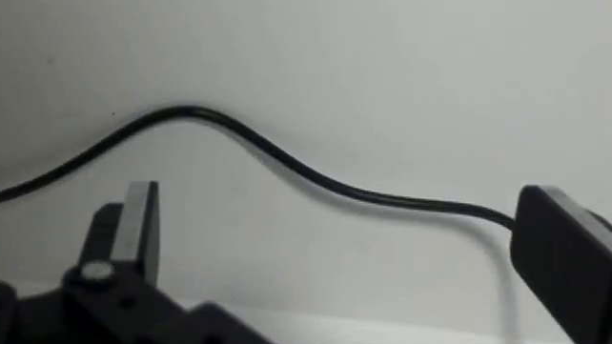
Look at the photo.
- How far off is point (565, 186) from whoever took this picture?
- 0.414m
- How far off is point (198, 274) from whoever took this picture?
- 0.440m
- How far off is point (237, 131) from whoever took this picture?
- 0.361m
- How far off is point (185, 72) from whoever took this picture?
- 0.338m
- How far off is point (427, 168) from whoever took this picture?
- 0.395m
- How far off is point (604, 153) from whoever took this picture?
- 0.401m
